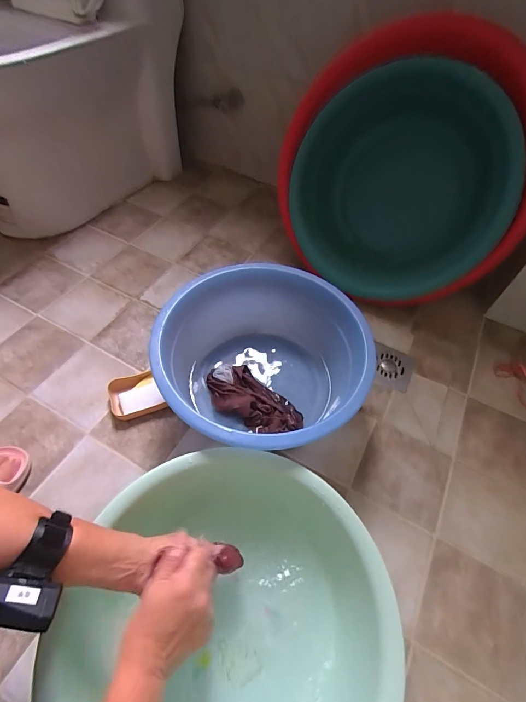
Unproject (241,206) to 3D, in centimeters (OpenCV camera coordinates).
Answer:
(-6.3, -43.2, 105.6)

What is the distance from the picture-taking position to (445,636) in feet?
1.607

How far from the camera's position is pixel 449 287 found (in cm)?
77.1

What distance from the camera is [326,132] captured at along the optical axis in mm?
791

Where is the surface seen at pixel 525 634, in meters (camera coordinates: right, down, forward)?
(0.365, 0.394, 0.490)

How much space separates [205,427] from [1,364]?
0.505 metres

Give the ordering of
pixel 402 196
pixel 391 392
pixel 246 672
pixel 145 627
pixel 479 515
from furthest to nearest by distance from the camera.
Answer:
pixel 402 196
pixel 391 392
pixel 479 515
pixel 246 672
pixel 145 627

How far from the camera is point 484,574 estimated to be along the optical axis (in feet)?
1.753

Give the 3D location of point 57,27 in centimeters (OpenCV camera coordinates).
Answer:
(-48.0, -75.6, 82.4)

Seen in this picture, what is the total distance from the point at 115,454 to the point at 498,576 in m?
0.641

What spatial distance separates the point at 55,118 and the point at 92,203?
241mm

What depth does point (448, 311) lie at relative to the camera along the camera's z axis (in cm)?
81.4

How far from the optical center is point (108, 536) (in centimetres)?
38.5

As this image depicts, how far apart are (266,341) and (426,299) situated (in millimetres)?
377

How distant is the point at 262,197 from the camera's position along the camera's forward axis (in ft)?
3.470

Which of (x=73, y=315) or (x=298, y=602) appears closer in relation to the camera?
(x=298, y=602)

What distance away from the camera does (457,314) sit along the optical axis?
2.685ft

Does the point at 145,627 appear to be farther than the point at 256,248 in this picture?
No

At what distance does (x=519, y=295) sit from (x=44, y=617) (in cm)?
91.3

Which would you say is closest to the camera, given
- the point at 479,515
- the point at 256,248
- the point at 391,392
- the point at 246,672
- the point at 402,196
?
the point at 246,672

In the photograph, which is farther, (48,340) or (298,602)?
(48,340)

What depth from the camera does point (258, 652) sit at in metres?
0.458
